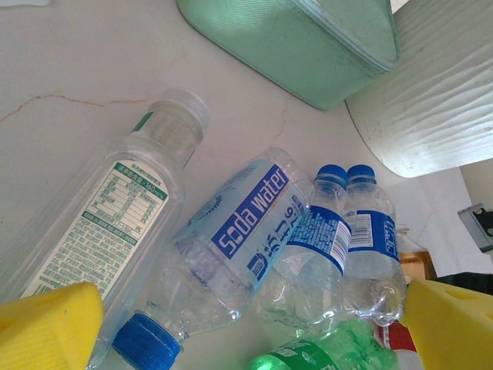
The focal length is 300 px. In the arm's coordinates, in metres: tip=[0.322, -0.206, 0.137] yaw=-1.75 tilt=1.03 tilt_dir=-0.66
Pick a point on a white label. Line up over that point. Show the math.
White label: at (95, 250)
Spot straight below the gripper: (155, 305)
Gap right in the picture ≈ -0.036 m
Gap up in the picture ≈ 0.021 m
Picture right, in the arm's axes = (cos(yaw), sin(yaw)) = (cos(-1.75), sin(-1.75)) = (-0.178, -0.984)
Picture up, in the arm's axes = (-sin(yaw), cos(yaw)) = (0.984, -0.178)
Move = gap right * picture right + gap up * picture up = -0.036 * (-0.178, -0.984) + 0.021 * (0.984, -0.178) = (0.027, 0.032) m
Goal = tip + move = (0.322, -0.206) + (0.027, 0.032) = (0.349, -0.174) m
Length of the move = sqrt(0.027^2 + 0.032^2) = 0.042 m
Lined up before moving (within 0.02 m)? 0.042 >= 0.02, so no
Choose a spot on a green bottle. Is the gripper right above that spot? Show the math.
Green bottle: at (351, 348)
Spot straight below the gripper: (155, 305)
Gap right in the picture ≈ 0.138 m
Gap up in the picture ≈ -0.026 m
Picture right, in the arm's axes = (cos(yaw), sin(yaw)) = (cos(-1.75), sin(-1.75)) = (-0.178, -0.984)
Picture up, in the arm's axes = (-sin(yaw), cos(yaw)) = (0.984, -0.178)
Move = gap right * picture right + gap up * picture up = 0.138 * (-0.178, -0.984) + (-0.026) * (0.984, -0.178) = (-0.050, -0.131) m
Goal = tip + move = (0.322, -0.206) + (-0.050, -0.131) = (0.272, -0.337) m
Length of the move = sqrt((-0.050)^2 + (-0.131)^2) = 0.140 m
Lined up (within 0.02 m)? 0.140 >= 0.02, so no
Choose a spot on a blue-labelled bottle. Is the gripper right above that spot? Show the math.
Blue-labelled bottle: at (373, 277)
Spot straight below the gripper: (155, 305)
Gap right in the picture ≈ 0.170 m
Gap up in the picture ≈ 0.024 m
Picture right, in the arm's axes = (cos(yaw), sin(yaw)) = (cos(-1.75), sin(-1.75)) = (-0.178, -0.984)
Picture up, in the arm's axes = (-sin(yaw), cos(yaw)) = (0.984, -0.178)
Move = gap right * picture right + gap up * picture up = 0.170 * (-0.178, -0.984) + 0.024 * (0.984, -0.178) = (-0.007, -0.172) m
Goal = tip + move = (0.322, -0.206) + (-0.007, -0.172) = (0.315, -0.378) m
Length of the move = sqrt((-0.007)^2 + (-0.172)^2) = 0.172 m
Lined up (within 0.02 m)? 0.172 >= 0.02, so no
